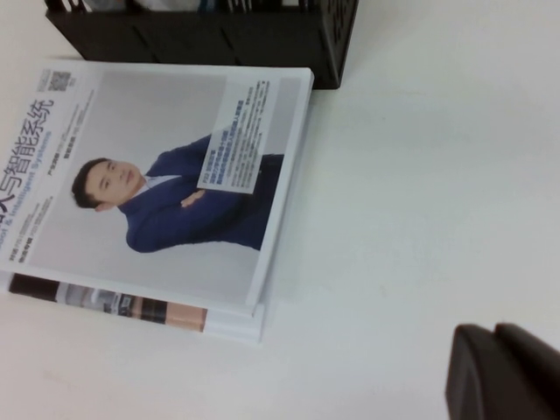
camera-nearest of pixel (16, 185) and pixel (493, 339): pixel (493, 339)
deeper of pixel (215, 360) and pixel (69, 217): pixel (69, 217)
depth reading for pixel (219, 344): 40.5 cm
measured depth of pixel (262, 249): 40.3 cm
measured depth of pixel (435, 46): 45.3 cm
